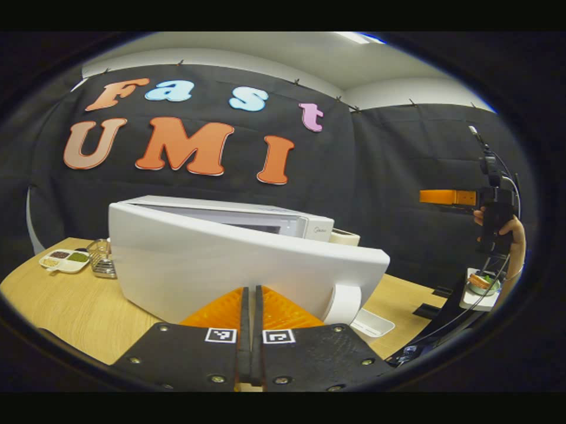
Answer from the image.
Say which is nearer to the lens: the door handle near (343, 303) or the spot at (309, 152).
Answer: the door handle near (343, 303)
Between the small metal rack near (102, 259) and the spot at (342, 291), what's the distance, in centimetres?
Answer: approximately 55.5 cm
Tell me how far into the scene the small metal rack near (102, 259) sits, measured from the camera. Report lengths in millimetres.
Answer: approximately 312 mm
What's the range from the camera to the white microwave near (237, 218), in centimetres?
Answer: approximately 30.1 cm
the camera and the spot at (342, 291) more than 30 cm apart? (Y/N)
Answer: N
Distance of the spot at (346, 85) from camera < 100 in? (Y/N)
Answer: Y
